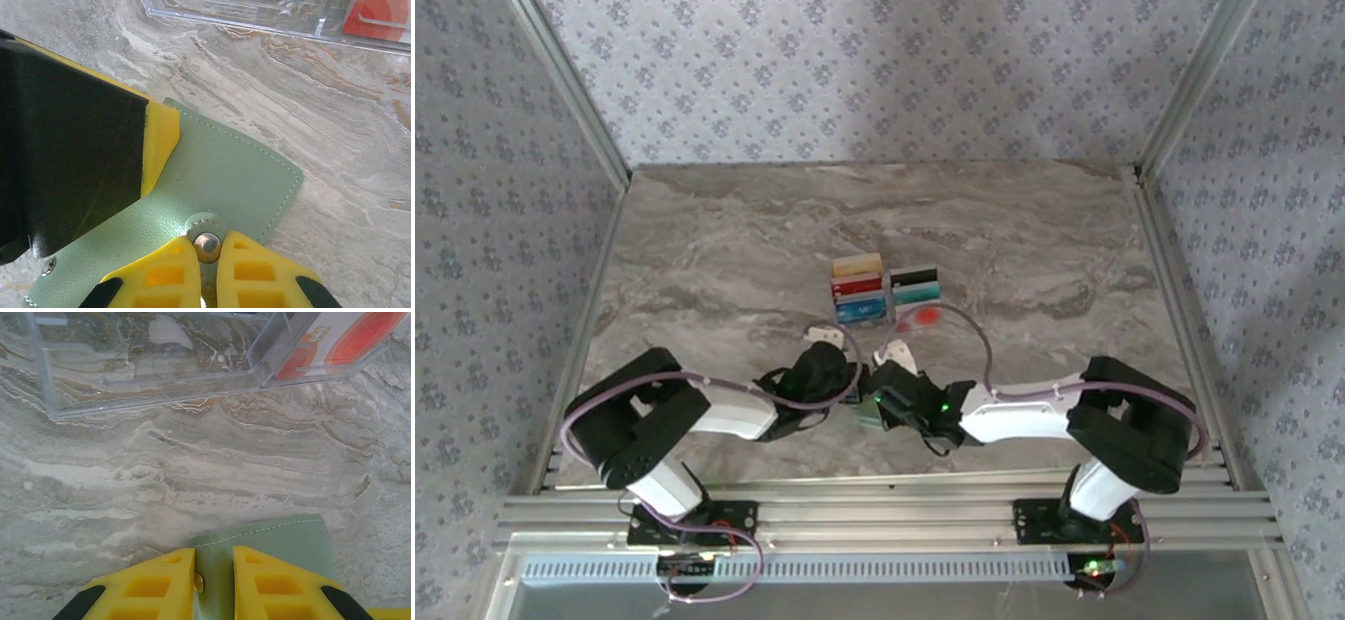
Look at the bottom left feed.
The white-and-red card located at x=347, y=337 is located 0.138 metres from the end effector's fingertips.
